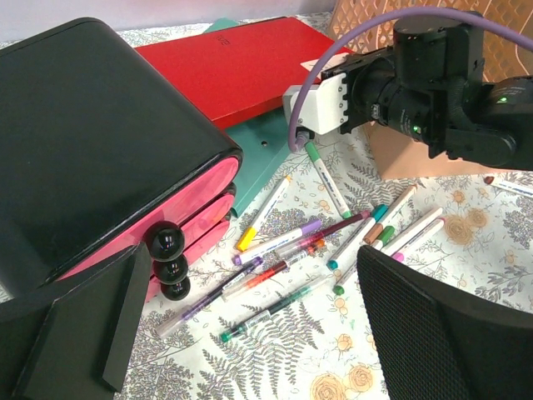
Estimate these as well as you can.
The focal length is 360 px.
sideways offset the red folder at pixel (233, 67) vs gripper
Left 3.2 centimetres.
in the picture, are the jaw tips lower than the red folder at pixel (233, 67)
Yes.
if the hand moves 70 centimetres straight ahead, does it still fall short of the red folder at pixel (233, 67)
No.
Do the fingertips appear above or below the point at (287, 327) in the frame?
Above.
